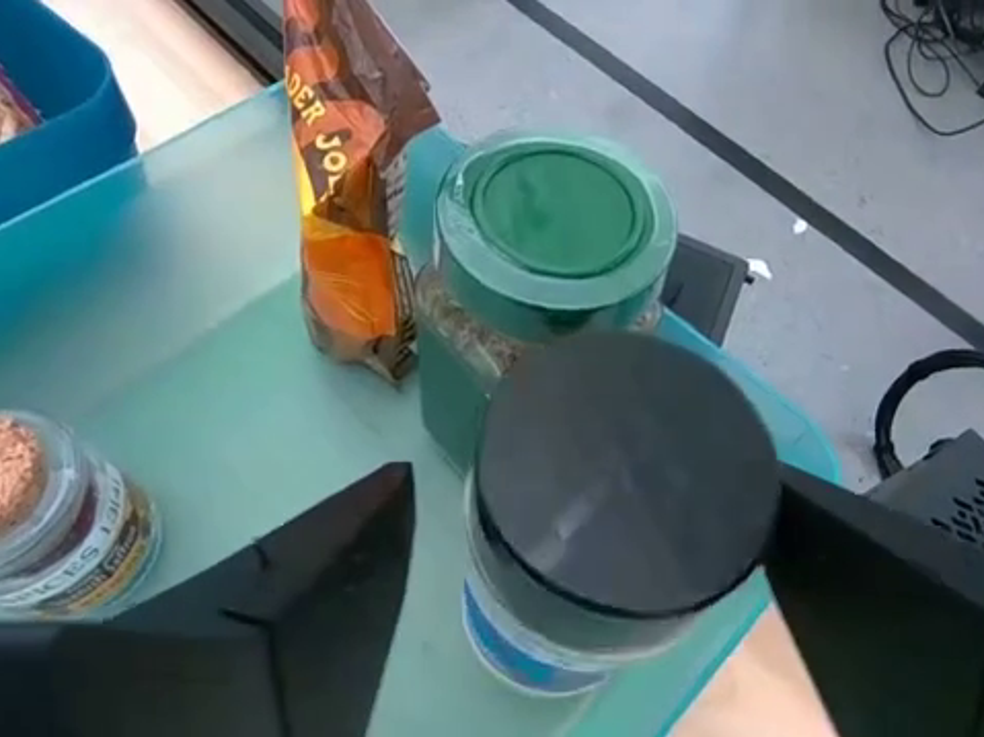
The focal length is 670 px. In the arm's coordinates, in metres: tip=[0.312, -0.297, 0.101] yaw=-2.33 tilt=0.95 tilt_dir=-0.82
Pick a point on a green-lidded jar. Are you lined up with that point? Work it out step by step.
Green-lidded jar: at (551, 233)
Spot straight below the gripper: (582, 488)
Gap right in the image ≈ -0.007 m
Gap up in the image ≈ 0.040 m
Image right, in the arm's axes = (cos(yaw), sin(yaw)) = (cos(-2.33), sin(-2.33)) = (-0.688, -0.725)
Image up, in the arm's axes = (-sin(yaw), cos(yaw)) = (0.725, -0.688)
Move = gap right × image right + gap up × image up = -0.007 × (-0.688, -0.725) + 0.040 × (0.725, -0.688) = (0.034, -0.022) m
New position = tip + move = (0.312, -0.297) + (0.034, -0.022) = (0.346, -0.319) m
Distance to move = √(0.034² + (-0.022)²) = 0.040 m
Lined up (within 0.02 m)? 0.040 ≥ 0.02, so no
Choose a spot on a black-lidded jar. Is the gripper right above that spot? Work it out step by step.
Black-lidded jar: at (621, 493)
Spot straight below the gripper: (582, 488)
Gap right in the image ≈ 0.000 m
Gap up in the image ≈ -0.011 m
Image right, in the arm's axes = (cos(yaw), sin(yaw)) = (cos(-2.33), sin(-2.33)) = (-0.688, -0.725)
Image up, in the arm's axes = (-sin(yaw), cos(yaw)) = (0.725, -0.688)
Move = gap right × image right + gap up × image up = 0.000 × (-0.688, -0.725) + (-0.011) × (0.725, -0.688) = (-0.008, 0.008) m
New position = tip + move = (0.312, -0.297) + (-0.008, 0.008) = (0.304, -0.289) m
Distance to move = √((-0.008)² + 0.008²) = 0.011 m
Lined up (within 0.02 m)? 0.011 < 0.02, so yes
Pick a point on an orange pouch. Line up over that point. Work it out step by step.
Orange pouch: at (350, 196)
Spot straight below the gripper: (582, 488)
Gap right in the image ≈ -0.047 m
Gap up in the image ≈ 0.061 m
Image right, in the arm's axes = (cos(yaw), sin(yaw)) = (cos(-2.33), sin(-2.33)) = (-0.688, -0.725)
Image up, in the arm's axes = (-sin(yaw), cos(yaw)) = (0.725, -0.688)
Move = gap right × image right + gap up × image up = -0.047 × (-0.688, -0.725) + 0.061 × (0.725, -0.688) = (0.077, -0.008) m
New position = tip + move = (0.312, -0.297) + (0.077, -0.008) = (0.389, -0.305) m
Distance to move = √(0.077² + (-0.008)²) = 0.077 m
Lined up before moving (within 0.02 m)? 0.077 ≥ 0.02, so no
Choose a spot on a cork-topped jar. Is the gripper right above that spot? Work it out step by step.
Cork-topped jar: at (9, 499)
Spot straight below the gripper: (582, 488)
Gap right in the image ≈ -0.111 m
Gap up in the image ≈ 0.006 m
Image right, in the arm's axes = (cos(yaw), sin(yaw)) = (cos(-2.33), sin(-2.33)) = (-0.688, -0.725)
Image up, in the arm's axes = (-sin(yaw), cos(yaw)) = (0.725, -0.688)
Move = gap right × image right + gap up × image up = -0.111 × (-0.688, -0.725) + 0.006 × (0.725, -0.688) = (0.081, 0.076) m
New position = tip + move = (0.312, -0.297) + (0.081, 0.076) = (0.393, -0.221) m
Distance to move = √(0.081² + 0.076²) = 0.111 m
Lined up (within 0.02 m)? 0.111 ≥ 0.02, so no
